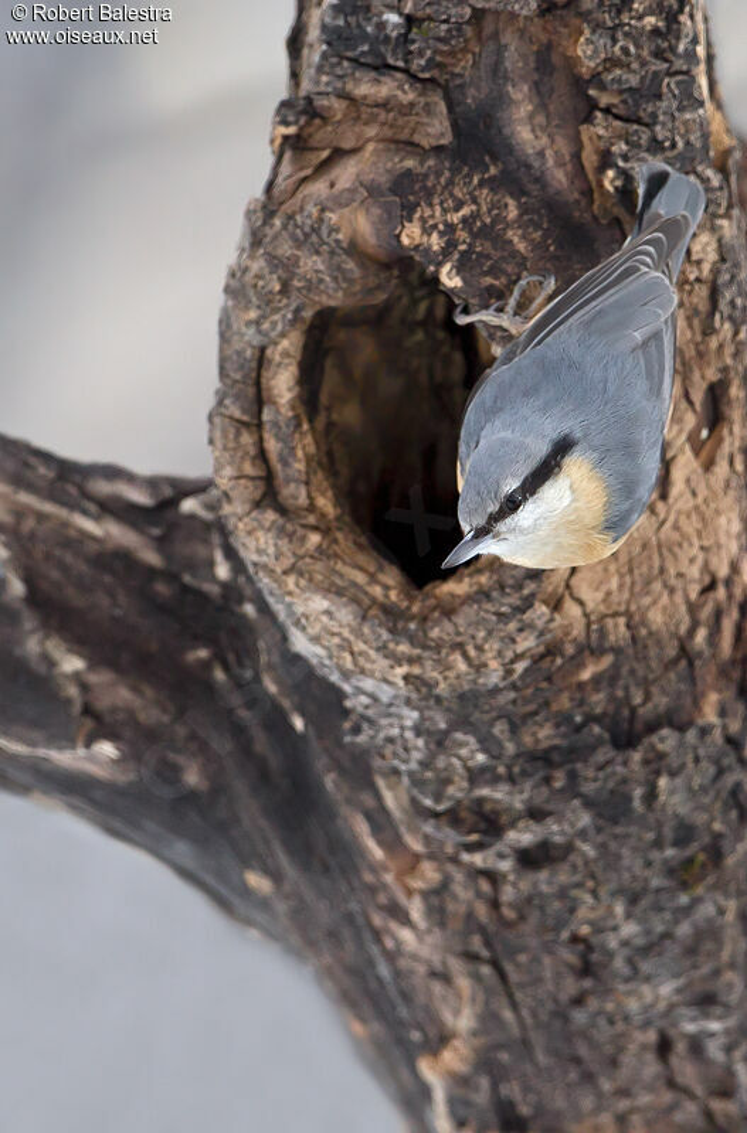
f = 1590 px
Prompt: Which object, the dark cavity opening or the bird, has more distance to the camera?
Response: dark cavity opening

Prompt: How wide is the bird from the gripper's point of view (metres)? Digits only.
Response: 0.059

Prompt: Quick one: is the dark cavity opening under 0.026 meters wide? True or false?
Response: false

Prompt: What is the maximum extent of the dark cavity opening (metres)? Digits only.
Response: 0.101

Prompt: Judging from the image, how far is the dark cavity opening at pixel (396, 417) from the bird at pixel (581, 400) (metres)? Digits only.
Response: 0.126

